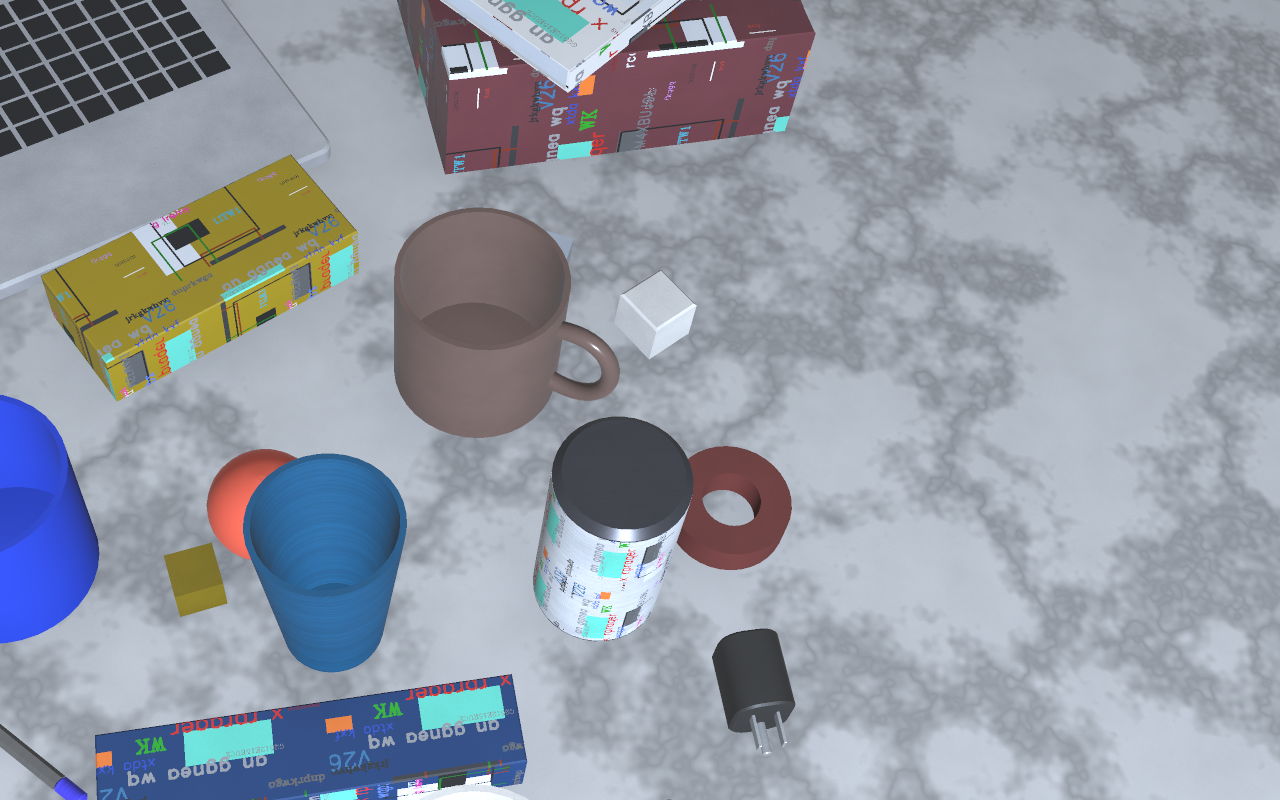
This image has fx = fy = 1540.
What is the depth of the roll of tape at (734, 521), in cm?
86.5
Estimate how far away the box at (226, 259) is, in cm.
83.6
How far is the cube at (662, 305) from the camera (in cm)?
88.0
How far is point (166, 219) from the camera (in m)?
0.850
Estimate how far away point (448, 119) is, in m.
0.901
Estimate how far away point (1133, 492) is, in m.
0.889
